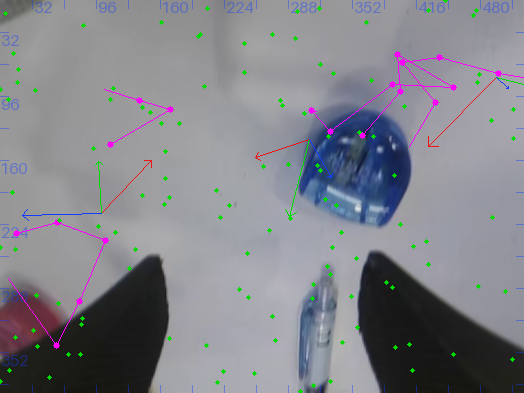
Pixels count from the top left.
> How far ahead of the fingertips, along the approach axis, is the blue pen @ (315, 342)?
About 0.04 metres
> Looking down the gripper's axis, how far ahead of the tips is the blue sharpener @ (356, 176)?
About 0.03 metres
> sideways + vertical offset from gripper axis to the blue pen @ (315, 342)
Right: 0.03 metres / down: 0.07 metres
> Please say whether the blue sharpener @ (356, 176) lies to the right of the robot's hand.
Yes
